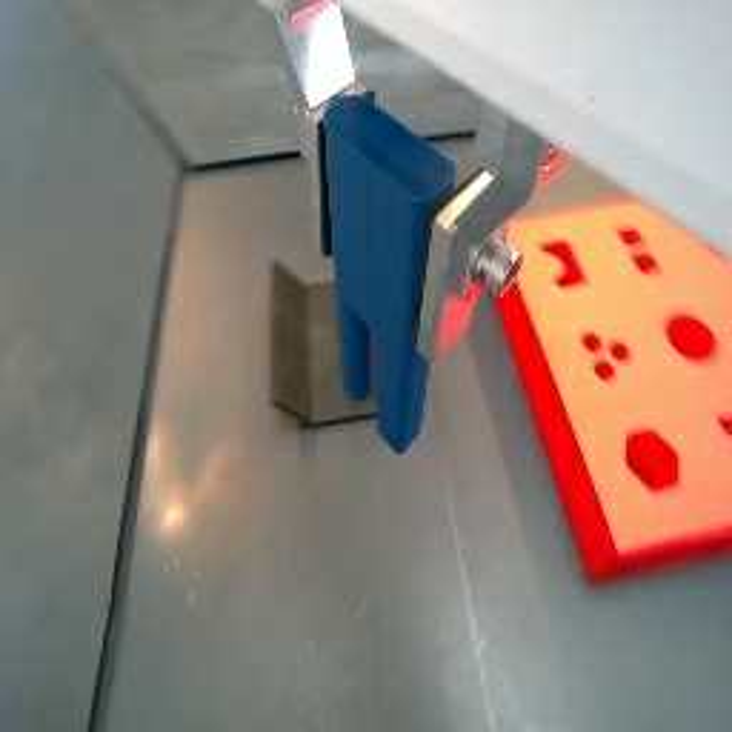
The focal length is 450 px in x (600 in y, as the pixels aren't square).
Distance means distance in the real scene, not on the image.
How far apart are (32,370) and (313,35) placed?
12.72 inches

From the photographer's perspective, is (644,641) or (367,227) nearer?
(367,227)

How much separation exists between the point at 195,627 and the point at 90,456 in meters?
0.128

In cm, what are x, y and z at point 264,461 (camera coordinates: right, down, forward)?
(-7.5, 5.6, 36.3)

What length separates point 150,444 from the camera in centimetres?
37.5

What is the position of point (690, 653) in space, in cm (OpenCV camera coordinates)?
(21.5, 13.8, 28.6)

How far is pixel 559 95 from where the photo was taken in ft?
0.219

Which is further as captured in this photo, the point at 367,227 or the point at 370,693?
the point at 370,693

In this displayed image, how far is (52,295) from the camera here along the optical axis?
14.41 inches

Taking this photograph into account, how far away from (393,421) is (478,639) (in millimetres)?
187

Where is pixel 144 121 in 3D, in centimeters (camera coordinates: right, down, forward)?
(-25.5, -22.2, 53.1)

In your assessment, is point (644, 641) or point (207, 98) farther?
point (207, 98)

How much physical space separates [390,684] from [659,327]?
11.11 inches

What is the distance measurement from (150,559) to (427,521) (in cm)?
20.8

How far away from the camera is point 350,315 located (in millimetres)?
163

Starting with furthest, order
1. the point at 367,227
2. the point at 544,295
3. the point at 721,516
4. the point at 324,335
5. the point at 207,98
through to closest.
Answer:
the point at 207,98, the point at 324,335, the point at 544,295, the point at 721,516, the point at 367,227

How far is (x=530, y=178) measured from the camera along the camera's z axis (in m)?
0.095

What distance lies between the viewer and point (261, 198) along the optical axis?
515mm

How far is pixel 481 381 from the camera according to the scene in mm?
388

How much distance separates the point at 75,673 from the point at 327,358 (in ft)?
0.802

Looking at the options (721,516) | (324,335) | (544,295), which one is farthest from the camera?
(324,335)

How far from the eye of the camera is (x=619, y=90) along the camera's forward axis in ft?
0.202

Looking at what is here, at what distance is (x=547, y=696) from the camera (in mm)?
279
